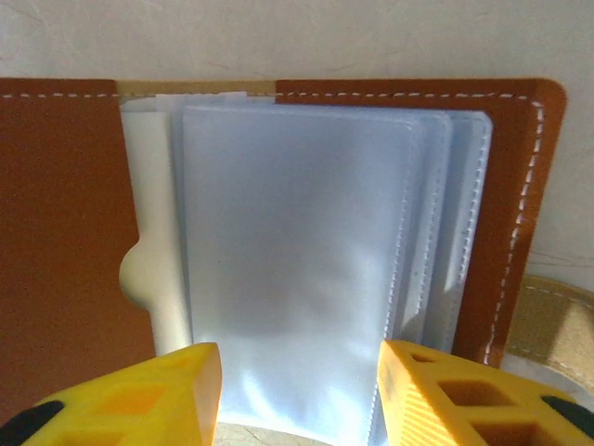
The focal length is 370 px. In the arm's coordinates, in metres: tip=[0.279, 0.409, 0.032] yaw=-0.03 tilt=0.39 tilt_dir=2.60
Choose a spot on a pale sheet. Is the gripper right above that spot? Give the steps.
Pale sheet: at (149, 269)
Spot straight below the gripper: (312, 337)
Error right in the image ≈ -0.052 m
Error up in the image ≈ 0.014 m
Image right, in the arm's axes = (cos(yaw), sin(yaw)) = (cos(-0.03), sin(-0.03)) = (1.000, -0.030)
Image up, in the arm's axes = (-sin(yaw), cos(yaw)) = (0.030, 1.000)
Move = error right · image right + error up · image up = -0.052 · (1.000, -0.030) + 0.014 · (0.030, 1.000) = (-0.052, 0.016) m
New position = tip + move = (0.279, 0.409) + (-0.052, 0.016) = (0.227, 0.425) m
Distance to move = √((-0.052)² + 0.016²) = 0.054 m
Lined up (within 0.02 m)? 0.054 ≥ 0.02, so no
